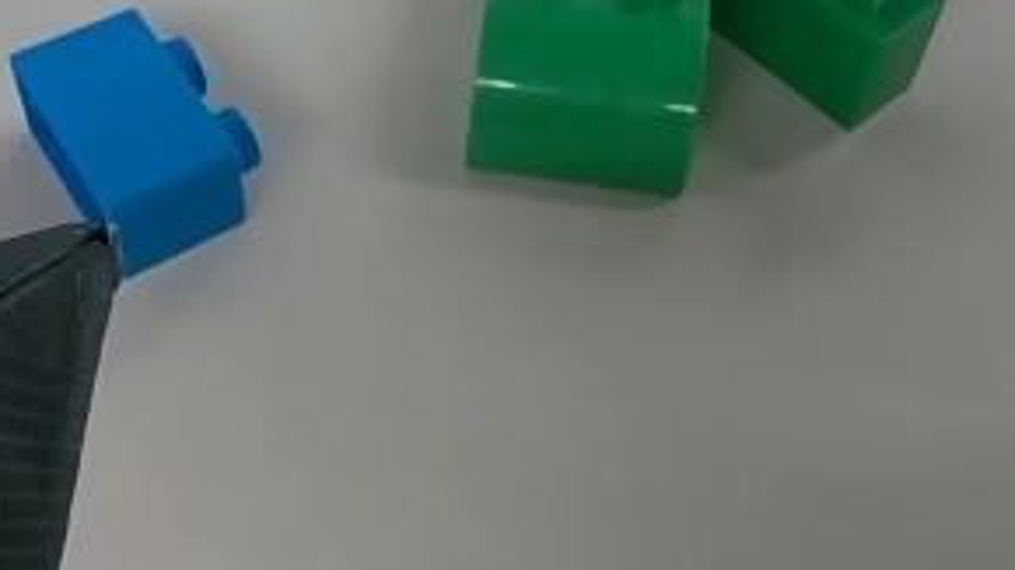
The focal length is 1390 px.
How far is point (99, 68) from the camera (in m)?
0.190
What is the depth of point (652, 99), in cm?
18.5
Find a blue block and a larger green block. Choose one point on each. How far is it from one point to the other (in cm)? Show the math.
Blue block: at (141, 131), depth ≈ 18.3 cm
Larger green block: at (593, 15), depth ≈ 19.4 cm
Gap across the image ≈ 6.3 cm
Depth gap = 19.4 - 18.3 = 1.1 cm
Straight-line distance = √(gap across the image² + depth gap²) = √(6.3² + 1.1²) = 6.4 cm
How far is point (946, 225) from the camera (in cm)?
18.9
